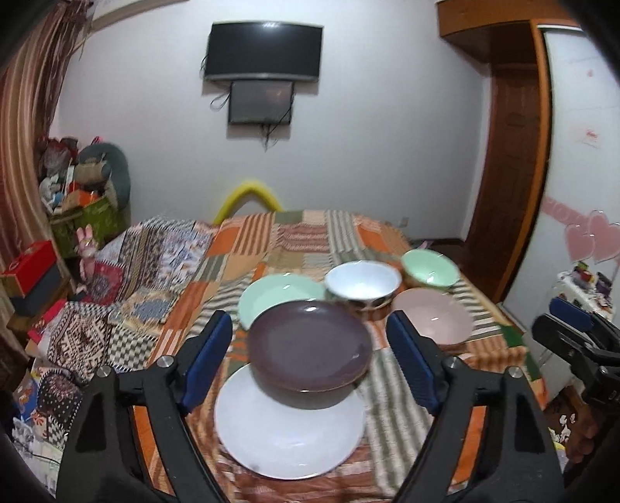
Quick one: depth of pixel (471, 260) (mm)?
1969 millimetres
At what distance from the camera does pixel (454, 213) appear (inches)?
80.2 inches
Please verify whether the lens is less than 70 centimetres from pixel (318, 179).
No
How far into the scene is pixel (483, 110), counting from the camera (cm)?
156.0 centimetres
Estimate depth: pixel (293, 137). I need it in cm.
142.1 centimetres
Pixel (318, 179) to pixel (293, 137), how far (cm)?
34.2 centimetres
